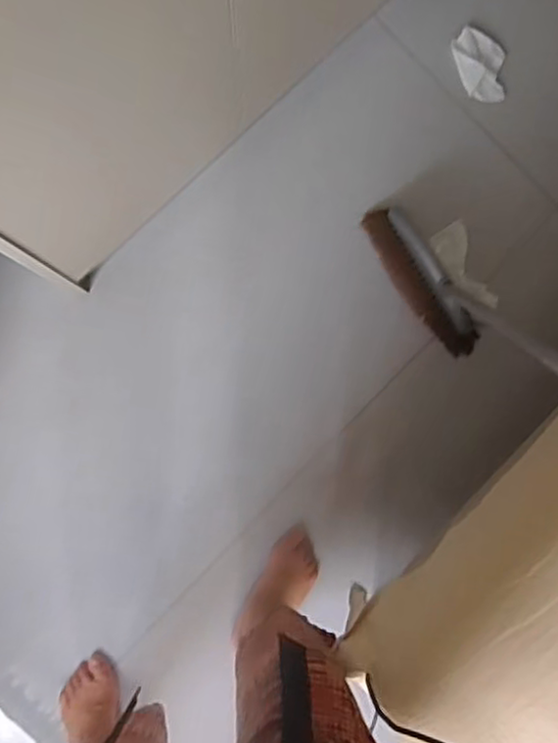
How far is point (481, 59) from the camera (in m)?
1.289
